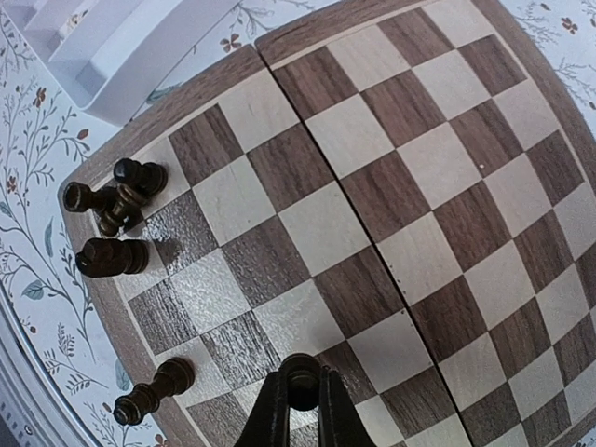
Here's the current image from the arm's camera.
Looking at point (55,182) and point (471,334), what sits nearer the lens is point (471,334).
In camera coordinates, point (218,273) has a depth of fourteen centimetres.
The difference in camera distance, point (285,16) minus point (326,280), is four centimetres.
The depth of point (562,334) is eleven centimetres.
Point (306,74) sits fourteen centimetres from the camera.
